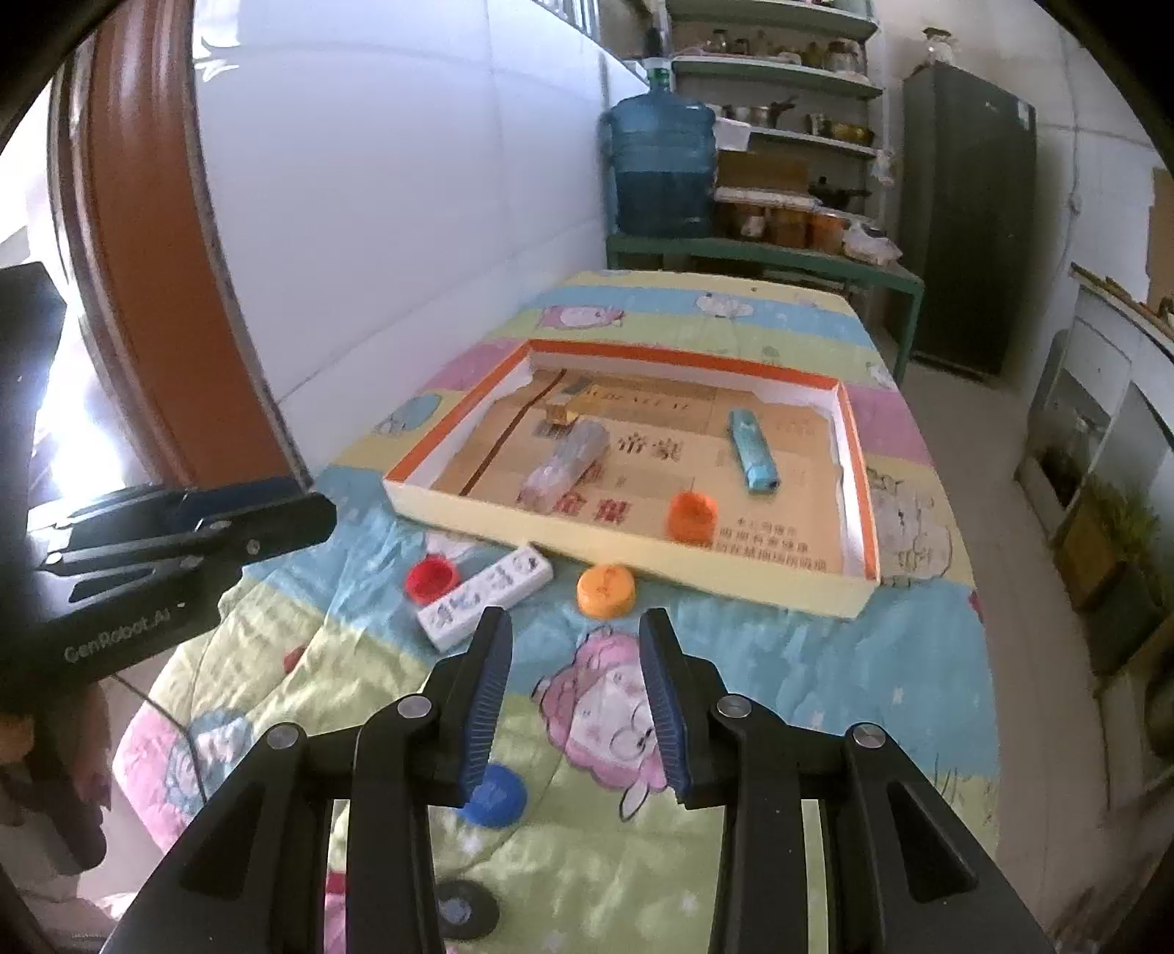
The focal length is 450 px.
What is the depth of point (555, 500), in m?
0.290
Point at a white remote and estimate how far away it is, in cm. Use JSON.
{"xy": [523, 571], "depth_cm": 24.3}
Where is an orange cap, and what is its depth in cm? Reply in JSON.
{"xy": [605, 588], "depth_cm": 22.8}
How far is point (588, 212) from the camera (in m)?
0.838
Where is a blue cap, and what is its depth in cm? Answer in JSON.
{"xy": [499, 800], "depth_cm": 15.1}
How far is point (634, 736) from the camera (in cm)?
18.0
